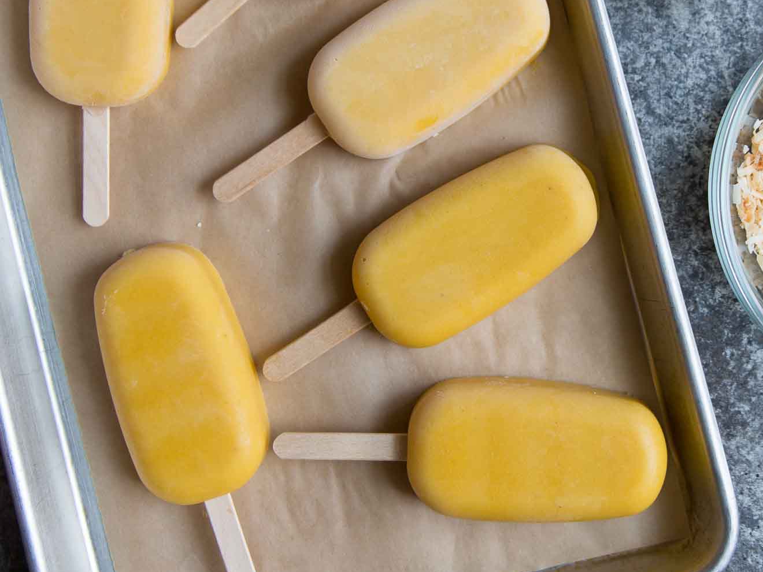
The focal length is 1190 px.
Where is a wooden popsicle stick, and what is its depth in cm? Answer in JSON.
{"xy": [343, 446], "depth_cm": 42.7}
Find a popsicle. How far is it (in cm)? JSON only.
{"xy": [516, 452], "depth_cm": 41.7}
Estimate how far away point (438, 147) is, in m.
0.44
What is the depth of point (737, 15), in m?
0.47
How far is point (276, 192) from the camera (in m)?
0.44
